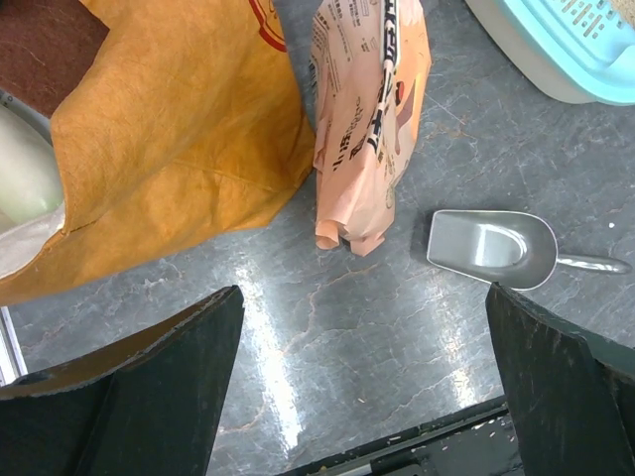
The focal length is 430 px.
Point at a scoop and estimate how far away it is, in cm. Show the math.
Pixel: (495, 247)
Opposite edges: (432, 227), (597, 272)
Size in pixels = sqrt((597 - 432)^2 + (272 - 227)^2) = 171 px
Physical size: about 19.1 cm
Depth = focal length * physical size / size in pixels = 430 * 19.1 / 171 = 48.0 cm
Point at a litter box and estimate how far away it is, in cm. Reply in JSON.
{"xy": [577, 50], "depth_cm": 38.5}
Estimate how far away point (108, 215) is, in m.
0.286
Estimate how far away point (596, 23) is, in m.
0.386
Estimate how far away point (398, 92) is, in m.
0.371
